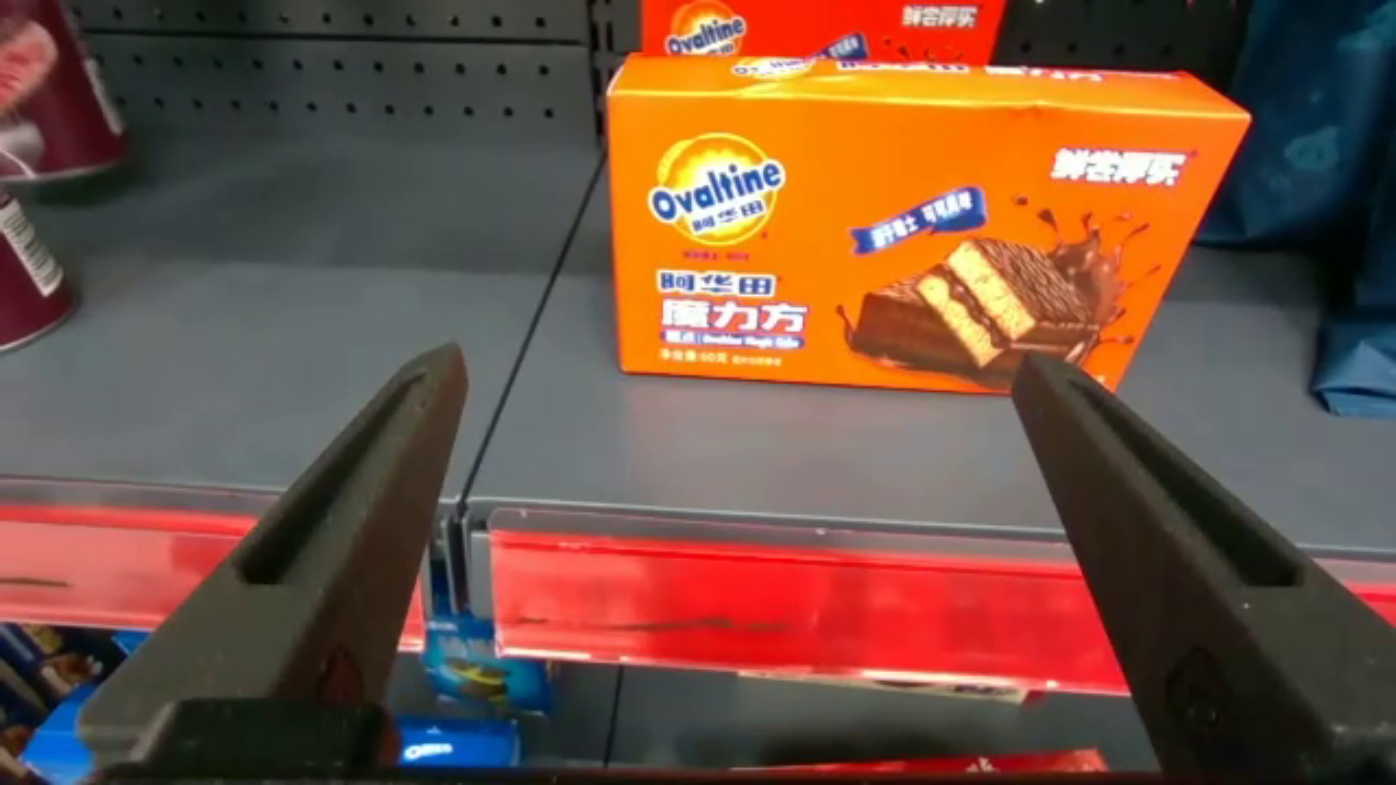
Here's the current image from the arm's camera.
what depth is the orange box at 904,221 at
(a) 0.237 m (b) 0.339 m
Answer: (a) 0.237 m
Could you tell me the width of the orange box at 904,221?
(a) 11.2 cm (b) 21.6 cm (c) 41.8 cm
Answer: (a) 11.2 cm
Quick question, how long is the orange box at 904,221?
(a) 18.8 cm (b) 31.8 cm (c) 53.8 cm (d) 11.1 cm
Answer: (a) 18.8 cm
